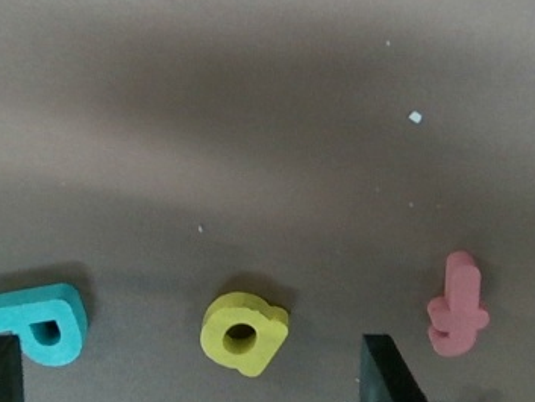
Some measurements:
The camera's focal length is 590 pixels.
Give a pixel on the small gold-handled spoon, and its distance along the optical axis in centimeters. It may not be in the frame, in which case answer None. None
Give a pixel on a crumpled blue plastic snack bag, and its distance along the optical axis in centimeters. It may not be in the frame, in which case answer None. None
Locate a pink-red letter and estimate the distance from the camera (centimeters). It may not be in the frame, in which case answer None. (455, 307), 18 centimetres
